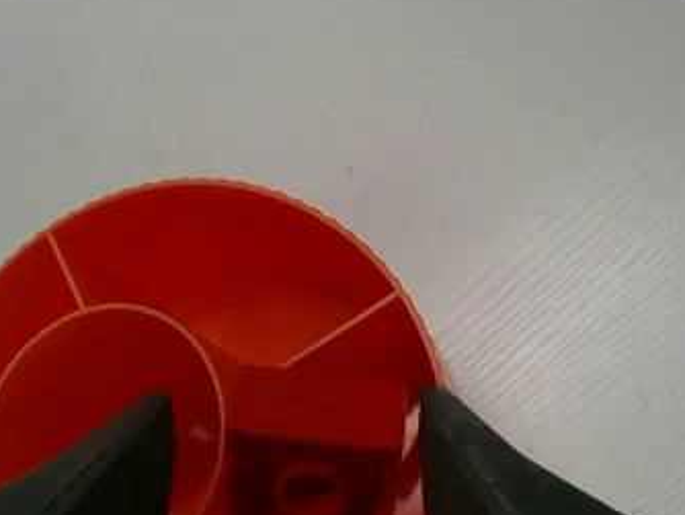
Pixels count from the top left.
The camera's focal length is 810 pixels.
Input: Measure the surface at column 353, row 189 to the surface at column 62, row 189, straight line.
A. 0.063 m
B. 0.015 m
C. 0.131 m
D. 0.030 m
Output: C
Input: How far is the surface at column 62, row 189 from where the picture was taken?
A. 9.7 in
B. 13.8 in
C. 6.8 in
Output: B
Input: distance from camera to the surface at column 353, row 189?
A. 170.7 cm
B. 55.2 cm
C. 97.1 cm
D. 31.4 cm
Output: D
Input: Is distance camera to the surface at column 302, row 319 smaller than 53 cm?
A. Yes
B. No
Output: A
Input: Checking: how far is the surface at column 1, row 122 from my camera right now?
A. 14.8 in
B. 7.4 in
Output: A
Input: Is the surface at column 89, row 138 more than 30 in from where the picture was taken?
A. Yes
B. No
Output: B
